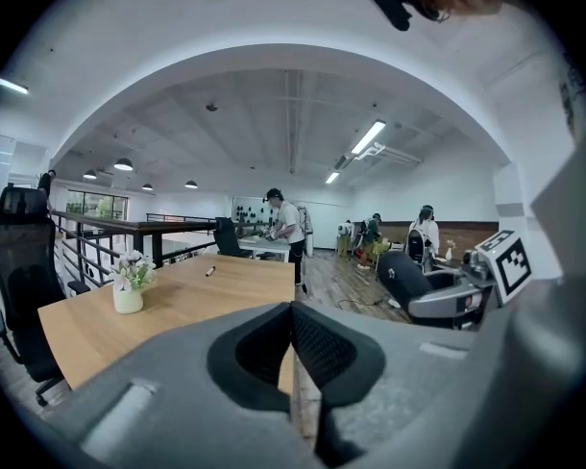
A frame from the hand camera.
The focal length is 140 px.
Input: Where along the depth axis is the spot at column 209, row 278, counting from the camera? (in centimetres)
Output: 70.6cm
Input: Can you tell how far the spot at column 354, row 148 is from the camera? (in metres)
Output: 2.791m
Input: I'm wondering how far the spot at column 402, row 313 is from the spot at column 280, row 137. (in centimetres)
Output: 487.0cm
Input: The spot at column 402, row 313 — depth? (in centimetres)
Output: 167.2cm
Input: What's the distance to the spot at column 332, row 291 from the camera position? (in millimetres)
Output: 2401mm
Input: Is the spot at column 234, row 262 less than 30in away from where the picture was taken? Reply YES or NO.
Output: NO
